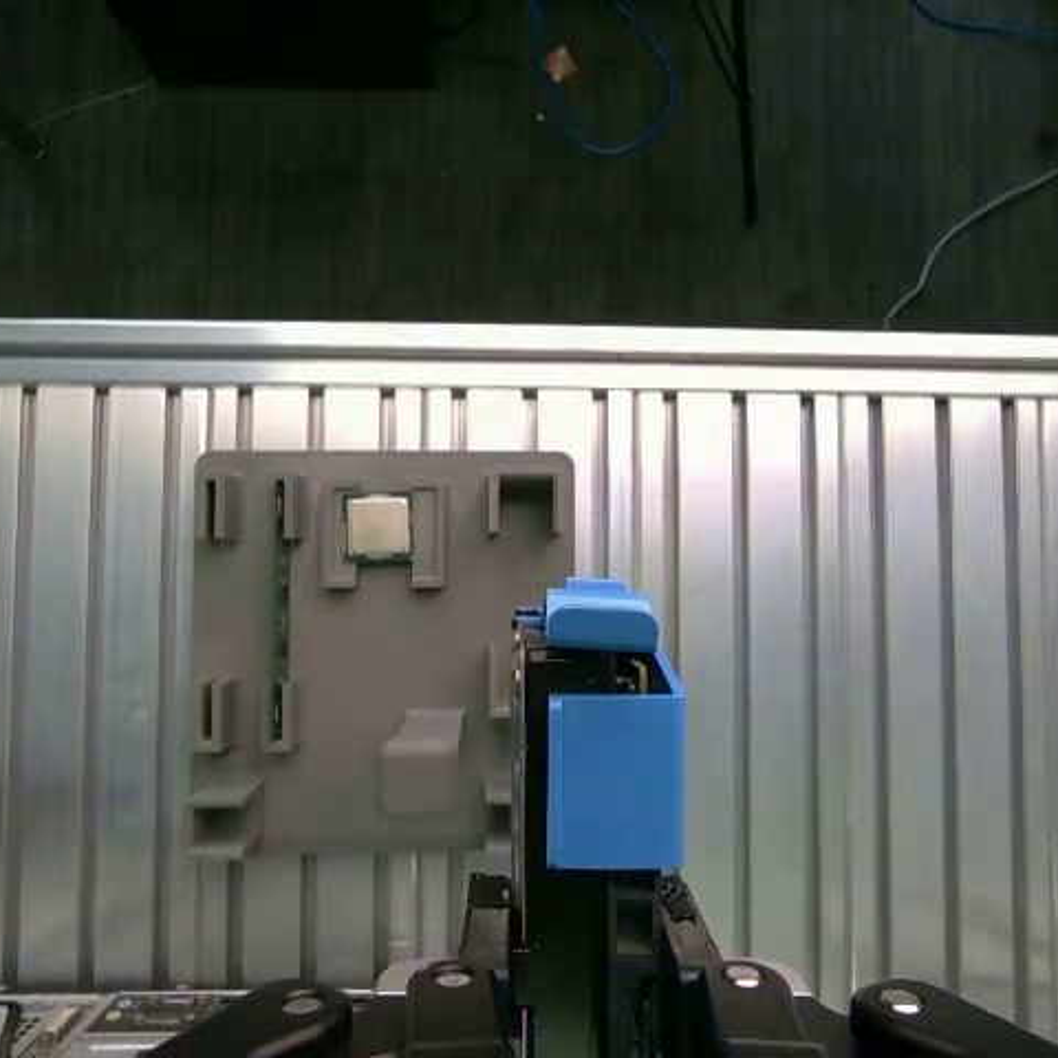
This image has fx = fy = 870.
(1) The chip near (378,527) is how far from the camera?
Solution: roughly 46.3 cm
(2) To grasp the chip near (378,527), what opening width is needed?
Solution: roughly 3.3 cm
